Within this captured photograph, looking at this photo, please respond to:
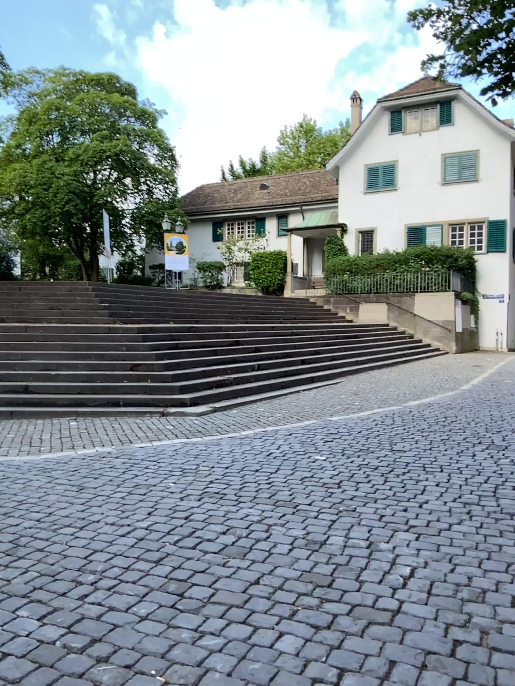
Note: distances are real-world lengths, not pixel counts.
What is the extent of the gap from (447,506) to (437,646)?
1792 millimetres

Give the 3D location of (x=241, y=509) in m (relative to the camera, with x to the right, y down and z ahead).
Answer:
(-0.13, 1.25, 4.22)

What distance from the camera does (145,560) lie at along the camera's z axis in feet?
10.9

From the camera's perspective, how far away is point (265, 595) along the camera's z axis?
9.46ft

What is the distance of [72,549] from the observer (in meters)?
3.49

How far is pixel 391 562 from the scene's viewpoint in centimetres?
324

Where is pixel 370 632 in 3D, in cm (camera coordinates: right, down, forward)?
(50, 130, 254)

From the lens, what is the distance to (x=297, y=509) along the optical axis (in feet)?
13.8

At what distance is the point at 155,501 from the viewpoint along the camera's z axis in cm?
443

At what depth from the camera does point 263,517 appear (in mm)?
4023

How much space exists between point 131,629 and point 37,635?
1.36ft

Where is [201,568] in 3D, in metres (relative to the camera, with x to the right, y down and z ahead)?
(-0.32, 1.28, 3.19)

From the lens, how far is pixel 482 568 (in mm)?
3123

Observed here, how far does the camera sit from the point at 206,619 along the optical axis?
266 cm
